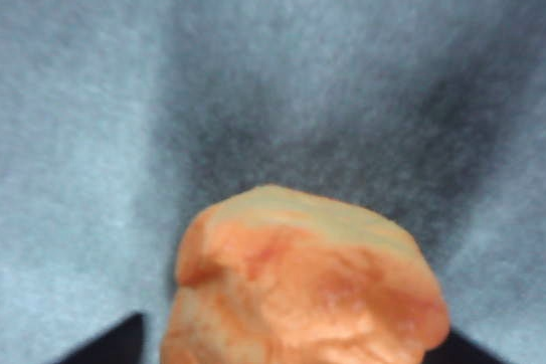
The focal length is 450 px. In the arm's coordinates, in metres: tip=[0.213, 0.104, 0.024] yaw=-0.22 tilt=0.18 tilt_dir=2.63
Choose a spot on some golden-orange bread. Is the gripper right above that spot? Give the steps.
Golden-orange bread: at (308, 310)
Spot straight below the gripper: (281, 324)
Offset right in the image ≈ 0.011 m
Offset up in the image ≈ 0.026 m
Image right, in the arm's axes = (cos(yaw), sin(yaw)) = (cos(-0.22), sin(-0.22)) = (0.976, -0.218)
Image up, in the arm's axes = (-sin(yaw), cos(yaw)) = (0.218, 0.976)
Move = offset right × image right + offset up × image up = 0.011 × (0.976, -0.218) + 0.026 × (0.218, 0.976) = (0.016, 0.023) m
Goal = tip + move = (0.213, 0.104) + (0.016, 0.023) = (0.229, 0.127) m
Length of the move = √(0.016² + 0.023²) = 0.028 m
Lined up (within 0.02 m)? 0.028 ≥ 0.02, so no
